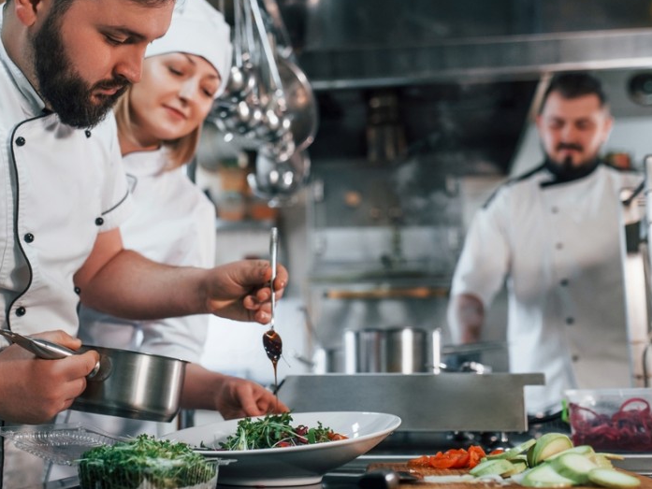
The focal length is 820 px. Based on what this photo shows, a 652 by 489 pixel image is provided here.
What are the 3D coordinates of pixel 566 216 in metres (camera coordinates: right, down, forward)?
(1.01, -0.12, 3.50)

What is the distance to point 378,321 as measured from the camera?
511cm

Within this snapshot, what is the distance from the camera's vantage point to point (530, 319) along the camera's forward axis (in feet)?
11.4

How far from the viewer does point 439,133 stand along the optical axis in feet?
16.3

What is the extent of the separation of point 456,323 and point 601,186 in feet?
2.74

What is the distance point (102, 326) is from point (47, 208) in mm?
656

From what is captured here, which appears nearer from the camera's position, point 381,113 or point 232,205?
point 381,113

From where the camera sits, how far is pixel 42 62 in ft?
4.09

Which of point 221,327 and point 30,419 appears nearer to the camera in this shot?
point 30,419

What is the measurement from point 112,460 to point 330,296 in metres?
4.22

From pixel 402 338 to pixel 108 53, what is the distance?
1.14 metres

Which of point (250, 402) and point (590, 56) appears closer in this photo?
point (250, 402)

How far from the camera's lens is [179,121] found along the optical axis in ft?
6.35

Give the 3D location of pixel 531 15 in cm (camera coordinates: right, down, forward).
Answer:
(86, -96, 348)

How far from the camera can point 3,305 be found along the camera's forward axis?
4.22 feet

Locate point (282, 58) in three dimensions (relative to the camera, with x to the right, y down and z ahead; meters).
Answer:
(-0.16, -0.66, 2.89)

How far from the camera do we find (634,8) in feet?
11.3

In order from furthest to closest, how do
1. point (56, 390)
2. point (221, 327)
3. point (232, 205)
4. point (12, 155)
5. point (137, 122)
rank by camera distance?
point (232, 205) → point (221, 327) → point (137, 122) → point (12, 155) → point (56, 390)

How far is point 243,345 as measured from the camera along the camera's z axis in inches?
98.8

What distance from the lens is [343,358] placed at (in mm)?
2384

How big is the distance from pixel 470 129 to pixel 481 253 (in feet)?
4.76

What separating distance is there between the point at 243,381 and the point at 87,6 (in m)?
0.71

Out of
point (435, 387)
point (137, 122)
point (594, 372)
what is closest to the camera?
point (435, 387)
